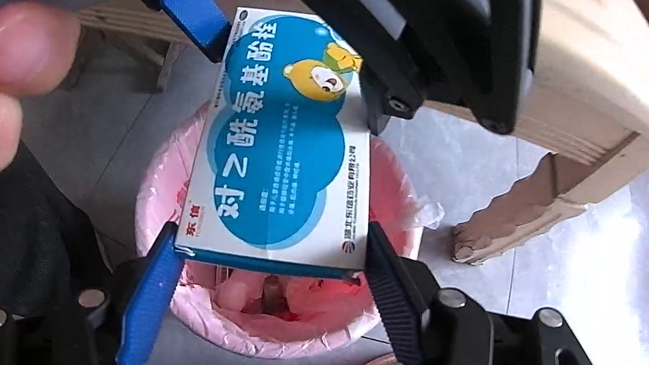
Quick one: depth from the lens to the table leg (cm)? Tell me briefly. The camera depth at the table leg is 37.0cm.
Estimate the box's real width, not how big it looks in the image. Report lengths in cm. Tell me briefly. The real width of the box is roughly 5.9cm.
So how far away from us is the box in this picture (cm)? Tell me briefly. The depth of the box is 12.0cm.
